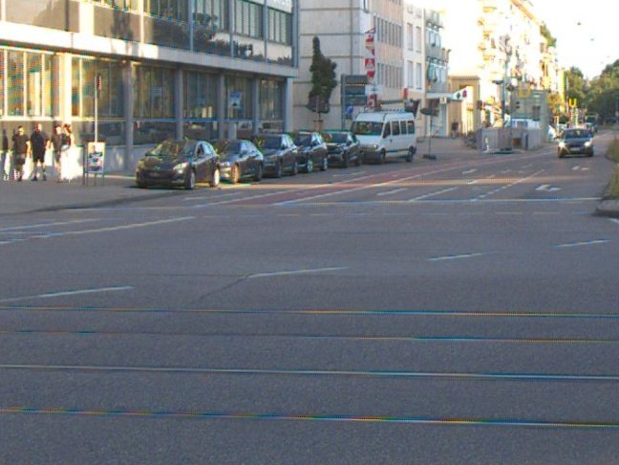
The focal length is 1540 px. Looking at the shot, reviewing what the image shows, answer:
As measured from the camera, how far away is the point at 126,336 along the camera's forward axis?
1120cm

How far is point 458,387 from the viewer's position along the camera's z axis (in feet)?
29.2

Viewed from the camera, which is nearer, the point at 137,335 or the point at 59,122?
the point at 137,335

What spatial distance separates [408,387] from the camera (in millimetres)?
9079

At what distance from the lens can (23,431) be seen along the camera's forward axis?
7.73 m

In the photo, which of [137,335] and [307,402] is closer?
[307,402]

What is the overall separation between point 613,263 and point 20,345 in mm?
7810

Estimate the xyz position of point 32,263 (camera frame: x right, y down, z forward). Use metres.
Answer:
(-3.09, 0.32, 17.45)

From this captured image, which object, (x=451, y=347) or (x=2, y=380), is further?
(x=451, y=347)

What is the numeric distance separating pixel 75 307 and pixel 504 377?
5.00 meters

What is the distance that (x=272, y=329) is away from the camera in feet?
38.1

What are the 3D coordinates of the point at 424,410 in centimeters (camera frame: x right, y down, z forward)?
(61, 89, 821)

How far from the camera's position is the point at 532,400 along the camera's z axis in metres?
8.40

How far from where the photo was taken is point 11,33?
48.5 meters

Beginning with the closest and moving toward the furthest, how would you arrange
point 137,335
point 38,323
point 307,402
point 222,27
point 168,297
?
point 307,402 < point 137,335 < point 38,323 < point 168,297 < point 222,27

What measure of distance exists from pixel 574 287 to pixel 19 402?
6.63 metres

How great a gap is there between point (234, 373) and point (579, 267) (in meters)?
7.24

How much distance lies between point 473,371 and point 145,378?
6.52ft

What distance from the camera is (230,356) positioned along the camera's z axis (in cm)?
1021

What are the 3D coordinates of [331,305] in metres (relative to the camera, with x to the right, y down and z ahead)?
(0.19, 0.58, 12.91)

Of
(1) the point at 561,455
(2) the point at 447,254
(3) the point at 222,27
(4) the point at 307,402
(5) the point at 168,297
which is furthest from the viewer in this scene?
(3) the point at 222,27

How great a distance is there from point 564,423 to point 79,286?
7548mm

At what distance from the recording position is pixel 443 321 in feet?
38.4
